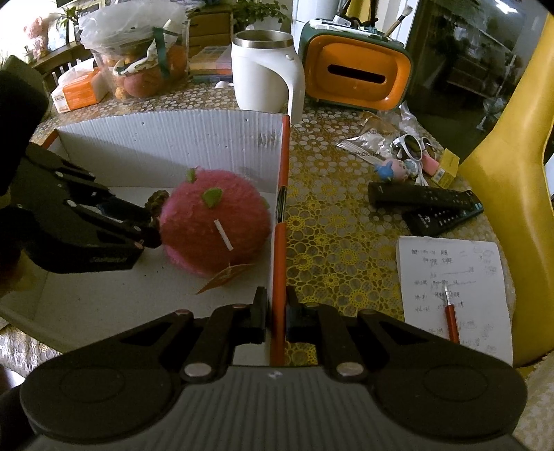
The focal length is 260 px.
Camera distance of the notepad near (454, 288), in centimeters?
The camera is 24.5 cm from the notepad near (454, 288).

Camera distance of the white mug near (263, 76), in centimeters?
The camera is 32.4 cm from the white mug near (263, 76).

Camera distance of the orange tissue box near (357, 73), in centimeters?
The camera is 35.6 cm from the orange tissue box near (357, 73).

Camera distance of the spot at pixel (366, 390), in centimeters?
The camera is 4.5 cm from the spot at pixel (366, 390).

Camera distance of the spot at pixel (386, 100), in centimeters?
The camera is 38.8 cm from the spot at pixel (386, 100).

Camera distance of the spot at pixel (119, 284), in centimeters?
The camera is 21.9 cm from the spot at pixel (119, 284).

